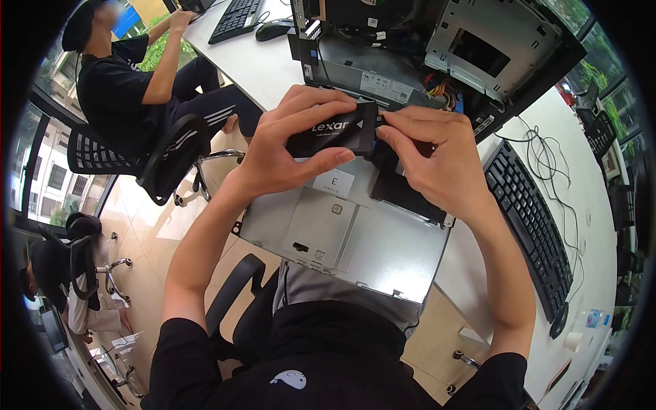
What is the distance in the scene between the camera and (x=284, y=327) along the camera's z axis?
40.9 centimetres

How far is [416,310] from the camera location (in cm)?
46.4

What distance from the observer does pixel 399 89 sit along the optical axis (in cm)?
26.3

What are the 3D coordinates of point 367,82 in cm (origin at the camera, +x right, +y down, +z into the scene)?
(5.3, -18.2, 27.3)

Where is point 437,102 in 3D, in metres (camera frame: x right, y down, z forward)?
(0.153, -0.147, 0.251)

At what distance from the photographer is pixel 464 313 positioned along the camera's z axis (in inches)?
10.16

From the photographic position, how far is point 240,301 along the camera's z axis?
590 millimetres

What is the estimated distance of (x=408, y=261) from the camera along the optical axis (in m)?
0.273

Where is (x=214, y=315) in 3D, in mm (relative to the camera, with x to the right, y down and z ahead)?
(-295, 281, 408)

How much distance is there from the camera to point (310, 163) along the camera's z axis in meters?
0.194

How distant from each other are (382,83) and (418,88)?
0.053m

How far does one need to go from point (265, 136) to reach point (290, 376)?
0.936 ft

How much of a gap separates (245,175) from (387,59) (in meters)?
0.265

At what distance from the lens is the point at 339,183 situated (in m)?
0.290

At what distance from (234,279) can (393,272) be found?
0.369 meters

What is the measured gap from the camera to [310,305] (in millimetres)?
452
